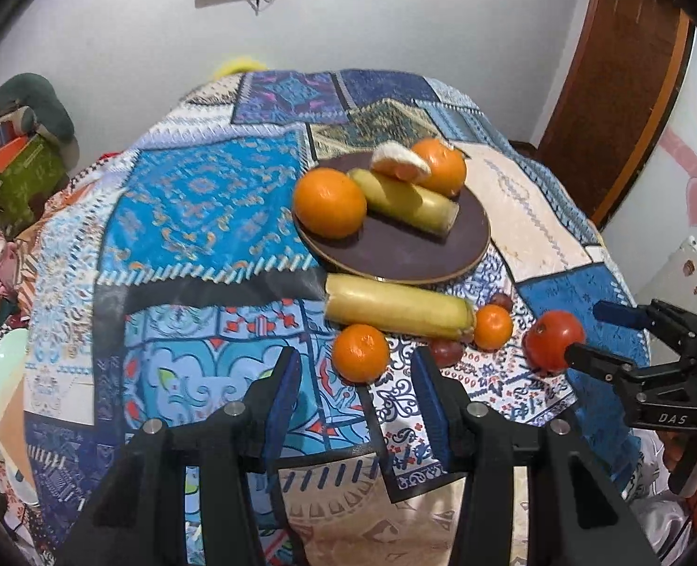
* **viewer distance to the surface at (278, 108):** 41.8 cm
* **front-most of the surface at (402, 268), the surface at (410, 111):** the surface at (402, 268)
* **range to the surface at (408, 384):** 18.0 cm
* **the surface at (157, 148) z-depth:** 32.6 cm
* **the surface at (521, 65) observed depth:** 119.2 cm
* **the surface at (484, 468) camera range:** 4.9 cm
